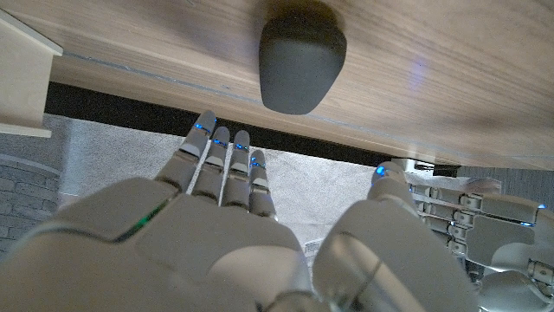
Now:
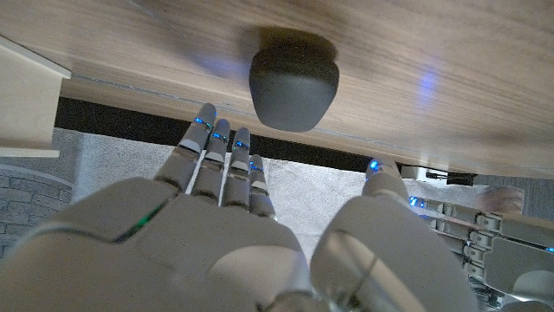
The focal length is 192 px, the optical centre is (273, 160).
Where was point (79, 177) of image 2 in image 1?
[67, 164]
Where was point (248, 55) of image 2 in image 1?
[255, 28]
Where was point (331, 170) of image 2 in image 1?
[325, 160]
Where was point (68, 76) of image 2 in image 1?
[60, 53]
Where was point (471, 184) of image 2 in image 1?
[455, 175]
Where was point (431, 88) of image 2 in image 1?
[429, 67]
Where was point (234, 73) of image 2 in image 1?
[238, 49]
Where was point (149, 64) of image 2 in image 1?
[150, 39]
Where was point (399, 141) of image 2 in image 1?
[392, 129]
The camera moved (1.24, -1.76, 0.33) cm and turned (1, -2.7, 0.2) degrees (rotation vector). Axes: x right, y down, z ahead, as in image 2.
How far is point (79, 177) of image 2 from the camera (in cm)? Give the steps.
In image 1: (67, 164)
Lens distortion: small
With the camera's turn undone = (67, 164) rotated by (-1, 2.7, -0.2) degrees = (85, 168)
Parallax in y = 168 - 177 = -9 px, too small to triangulate
Estimated depth ~ 45.1 cm
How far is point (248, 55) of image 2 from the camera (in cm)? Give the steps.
In image 1: (255, 28)
Lens distortion: small, but non-square pixels can throw off triangulation
Estimated depth ~ 15.1 cm
